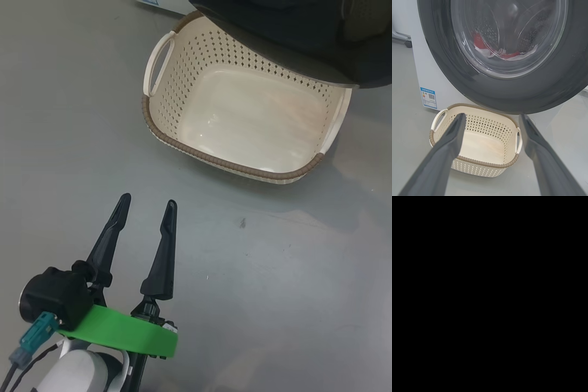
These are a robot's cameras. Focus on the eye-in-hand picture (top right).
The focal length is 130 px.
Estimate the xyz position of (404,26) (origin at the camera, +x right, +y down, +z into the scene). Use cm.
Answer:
(-70.5, -58.3, 111.7)

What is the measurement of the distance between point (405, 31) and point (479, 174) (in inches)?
49.97

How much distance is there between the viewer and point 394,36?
116.0 centimetres

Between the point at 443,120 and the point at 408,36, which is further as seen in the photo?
the point at 408,36

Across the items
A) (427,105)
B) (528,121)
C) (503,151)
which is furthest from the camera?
(427,105)

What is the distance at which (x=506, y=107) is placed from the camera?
0.385 meters

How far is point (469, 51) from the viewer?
1.545 feet

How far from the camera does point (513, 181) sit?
1.612ft

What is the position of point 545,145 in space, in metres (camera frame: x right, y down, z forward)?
(0.031, 0.027, 0.072)

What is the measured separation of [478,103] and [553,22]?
0.320 meters

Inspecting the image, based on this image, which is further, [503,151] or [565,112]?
[565,112]

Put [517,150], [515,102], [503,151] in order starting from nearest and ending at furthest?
[515,102]
[517,150]
[503,151]

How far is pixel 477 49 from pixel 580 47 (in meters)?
0.323

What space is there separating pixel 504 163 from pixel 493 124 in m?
0.168

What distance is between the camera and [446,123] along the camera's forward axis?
1.720ft

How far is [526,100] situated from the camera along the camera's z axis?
1.149 feet

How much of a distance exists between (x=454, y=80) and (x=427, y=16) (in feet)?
0.647

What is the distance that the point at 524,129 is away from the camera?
0.088 meters

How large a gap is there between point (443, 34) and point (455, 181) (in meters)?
0.493

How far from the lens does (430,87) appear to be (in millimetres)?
580

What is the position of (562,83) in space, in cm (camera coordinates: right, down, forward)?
(16.2, -3.1, 29.4)

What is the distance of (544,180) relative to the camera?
2.33 inches

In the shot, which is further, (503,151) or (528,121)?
(503,151)
